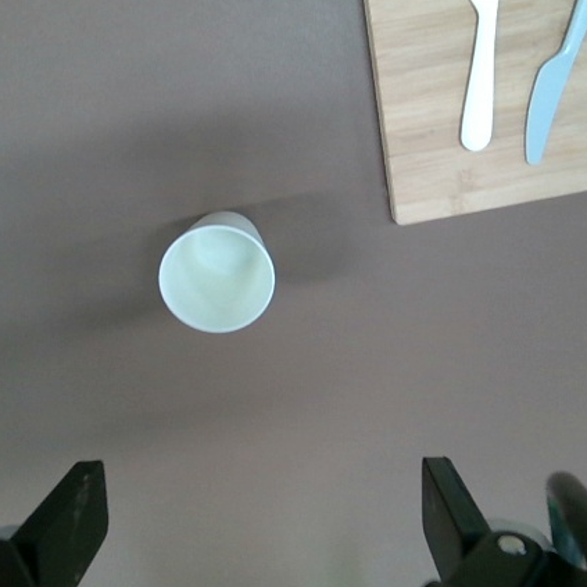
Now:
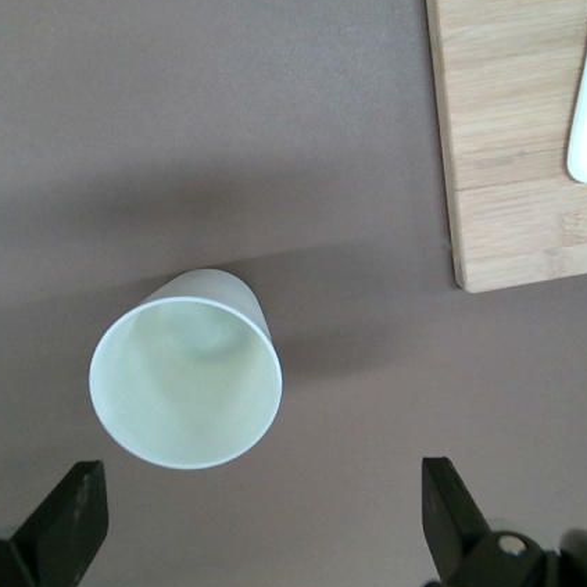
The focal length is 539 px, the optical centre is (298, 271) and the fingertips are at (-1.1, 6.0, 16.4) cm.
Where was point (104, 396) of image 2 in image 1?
[168, 293]
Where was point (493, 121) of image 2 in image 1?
[411, 110]
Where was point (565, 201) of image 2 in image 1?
[461, 163]
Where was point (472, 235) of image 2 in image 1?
[400, 186]
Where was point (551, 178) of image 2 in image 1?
[451, 147]
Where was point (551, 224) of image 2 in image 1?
[453, 178]
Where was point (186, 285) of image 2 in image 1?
[212, 220]
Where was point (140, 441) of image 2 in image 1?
[189, 316]
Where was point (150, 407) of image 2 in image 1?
[193, 299]
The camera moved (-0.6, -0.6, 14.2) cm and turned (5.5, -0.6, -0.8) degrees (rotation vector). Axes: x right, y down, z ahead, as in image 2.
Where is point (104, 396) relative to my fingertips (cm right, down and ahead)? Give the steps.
Same point in image 1: (168, 293)
Lens distortion: small
Without the rotation = (168, 293) rotated by (-5.5, 0.6, 0.8) degrees = (172, 343)
Shift in x = 172 - 104 = 68 px
Pixels from centre = 172 - 298 = -126 px
Depth = (focal length × move right - pixels from centre × move ahead) / shift = (539 × (-0.6) - (-126) × 14.2) / 68 = (-323.4 - (-1789.2)) / 68 = 1465.8 / 68 = 21.6 cm
Right of the camera = (x - centre x) × depth / focal length = (104 - 298) × 21.6 / 539 = -7.8 cm
Down from the camera = (y - centre y) × depth / focal length = (396 - 271) × 21.6 / 539 = 5.0 cm
From the fingertips = (right, down, depth) - fingertips = (-7.8, 5.0, 21.6) - (-1.1, 6.0, 16.4) = (-6.7, -1.0, 5.2) cm
Between the fingers? no
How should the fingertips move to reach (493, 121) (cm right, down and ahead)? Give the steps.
Same point in image 1: (411, 110)
Lens distortion: small
Without the rotation = (411, 110) rotated by (-5.5, 0.6, 0.8) degrees = (416, 166)
Shift in x = 416 - 493 = -77 px
Pixels from centre = 416 - 298 = 118 px
Depth = (focal length × move right - pixels from centre × move ahead) / shift = (539 × (-0.6) - 118 × 14.2) / (-77) = (-323.4 - 1675.6) / (-77) = -1999 / (-77) = 26.0 cm
Right of the camera = (x - centre x) × depth / focal length = (493 - 298) × 26.0 / 539 = 9.4 cm
Down from the camera = (y - centre y) × depth / focal length = (121 - 271) × 26.0 / 539 = -7.2 cm
From the fingertips = (right, down, depth) - fingertips = (9.4, -7.2, 26.0) - (-1.1, 6.0, 16.4) = (10.5, -13.2, 9.6) cm
Between the fingers? no
